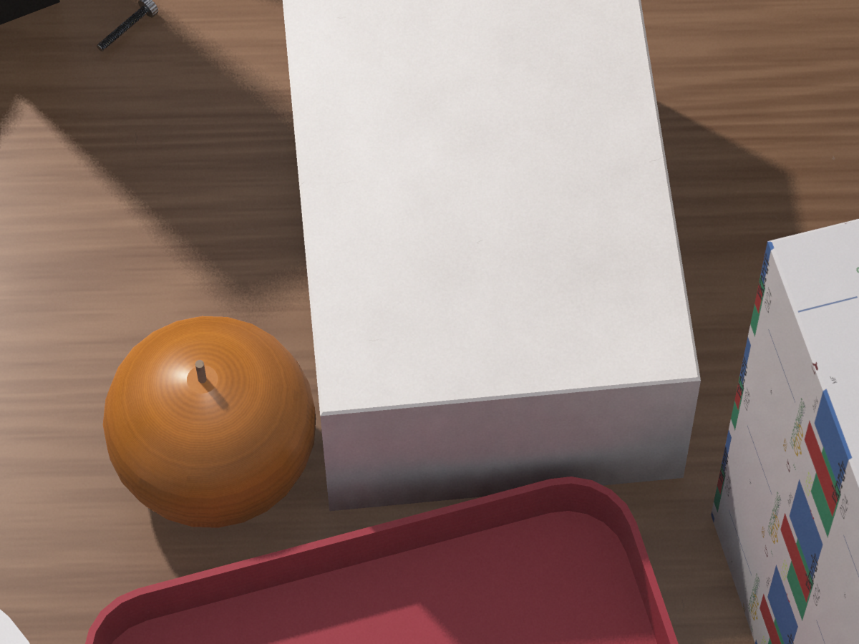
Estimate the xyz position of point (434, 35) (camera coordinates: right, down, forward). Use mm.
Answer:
(2, -86, 860)

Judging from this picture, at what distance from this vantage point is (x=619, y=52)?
85.7 cm

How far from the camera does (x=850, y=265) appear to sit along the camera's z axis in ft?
2.314

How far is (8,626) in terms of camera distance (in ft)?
2.706

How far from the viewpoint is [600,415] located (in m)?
0.823

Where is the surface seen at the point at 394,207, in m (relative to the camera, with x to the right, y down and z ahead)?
(-0.010, -0.033, 0.834)

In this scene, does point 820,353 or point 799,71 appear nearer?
point 820,353

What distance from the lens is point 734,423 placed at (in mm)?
800

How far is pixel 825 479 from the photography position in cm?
71.0

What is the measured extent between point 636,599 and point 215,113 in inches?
8.44

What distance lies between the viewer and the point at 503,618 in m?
0.847

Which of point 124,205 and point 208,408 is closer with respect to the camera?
point 208,408

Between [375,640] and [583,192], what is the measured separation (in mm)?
145

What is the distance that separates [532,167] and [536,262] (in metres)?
0.032

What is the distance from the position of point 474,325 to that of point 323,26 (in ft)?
0.362

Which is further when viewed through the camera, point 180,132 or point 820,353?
point 180,132

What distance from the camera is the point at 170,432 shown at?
2.689ft
